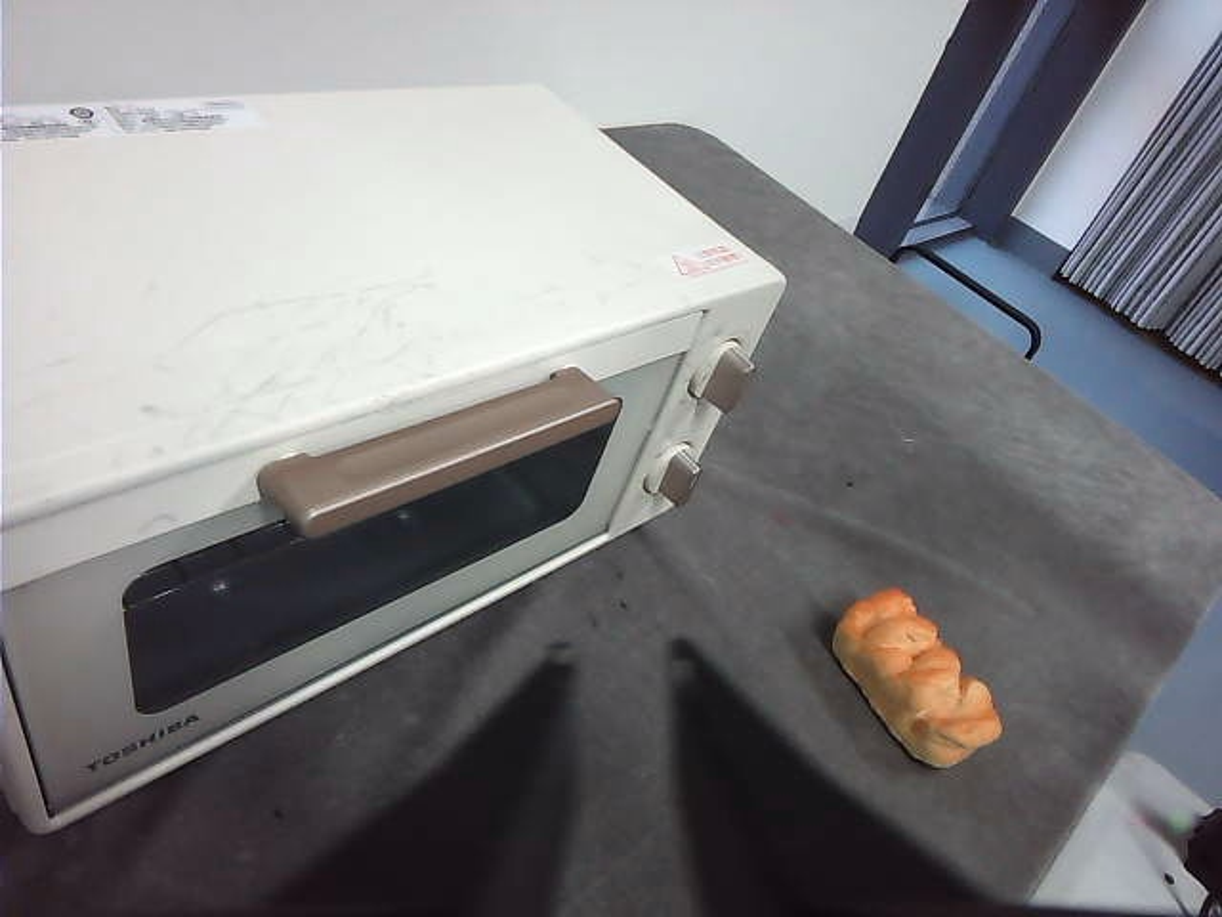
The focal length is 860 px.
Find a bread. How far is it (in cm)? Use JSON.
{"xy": [936, 707], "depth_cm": 48.9}
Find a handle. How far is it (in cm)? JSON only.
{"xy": [329, 491], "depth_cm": 26.6}
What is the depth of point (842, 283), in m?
0.933
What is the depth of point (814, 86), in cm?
129.1
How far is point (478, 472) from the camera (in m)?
0.302
